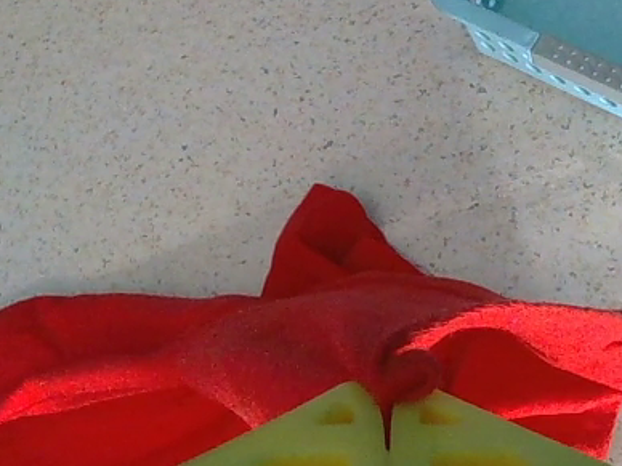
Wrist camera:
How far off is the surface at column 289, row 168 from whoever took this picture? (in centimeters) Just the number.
40.7

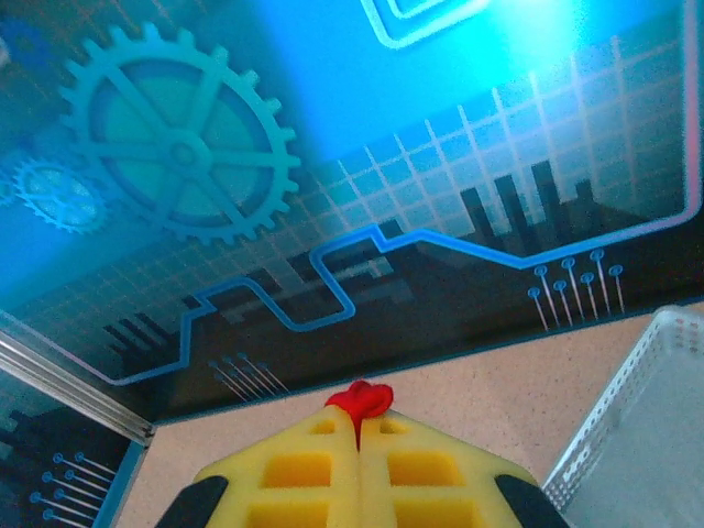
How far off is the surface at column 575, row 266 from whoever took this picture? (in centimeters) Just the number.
59.1

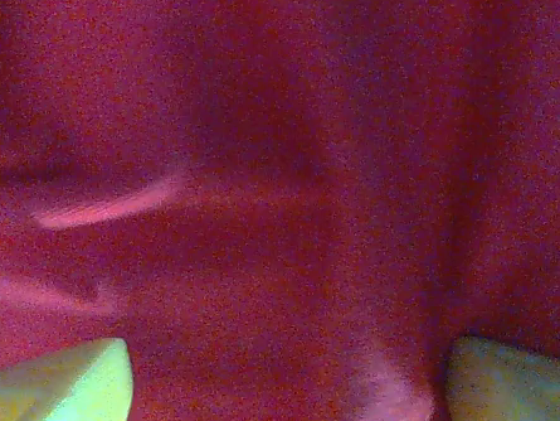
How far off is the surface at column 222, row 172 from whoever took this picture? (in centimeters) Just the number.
9.0

